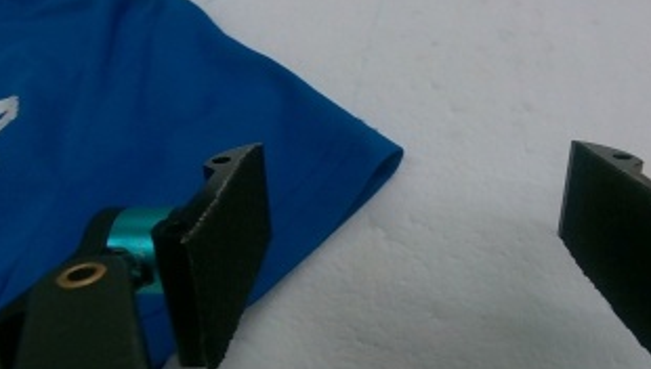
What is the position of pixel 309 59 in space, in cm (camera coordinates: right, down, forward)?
(-0.6, -4.8, 17.5)

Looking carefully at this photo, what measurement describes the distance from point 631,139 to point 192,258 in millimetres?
130

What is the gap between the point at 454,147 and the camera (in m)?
0.141

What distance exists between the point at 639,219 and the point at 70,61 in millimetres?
204

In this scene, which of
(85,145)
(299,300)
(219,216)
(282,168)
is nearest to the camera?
(219,216)

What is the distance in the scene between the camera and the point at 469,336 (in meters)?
0.111

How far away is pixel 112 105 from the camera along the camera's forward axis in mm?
179

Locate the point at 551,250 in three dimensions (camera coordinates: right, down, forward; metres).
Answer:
(0.061, 0.018, 0.118)

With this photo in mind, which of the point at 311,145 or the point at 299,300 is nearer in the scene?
the point at 299,300

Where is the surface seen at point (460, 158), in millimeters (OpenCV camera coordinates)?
(42, -8, 139)

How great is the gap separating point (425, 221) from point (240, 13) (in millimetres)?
126

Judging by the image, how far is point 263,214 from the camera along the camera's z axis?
0.114 meters

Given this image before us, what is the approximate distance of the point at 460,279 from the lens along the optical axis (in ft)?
0.391

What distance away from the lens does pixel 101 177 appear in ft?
0.532

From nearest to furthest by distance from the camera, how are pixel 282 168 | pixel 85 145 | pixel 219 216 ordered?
pixel 219 216 → pixel 282 168 → pixel 85 145

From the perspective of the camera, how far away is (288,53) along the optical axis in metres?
0.179

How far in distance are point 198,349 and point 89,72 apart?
0.496 feet

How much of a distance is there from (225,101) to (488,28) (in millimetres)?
102

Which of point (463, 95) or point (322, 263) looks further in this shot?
point (463, 95)

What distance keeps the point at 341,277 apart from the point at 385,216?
0.87 inches

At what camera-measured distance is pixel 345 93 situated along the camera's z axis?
162 mm

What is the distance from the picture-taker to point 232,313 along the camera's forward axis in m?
0.085

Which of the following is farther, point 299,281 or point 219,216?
point 299,281
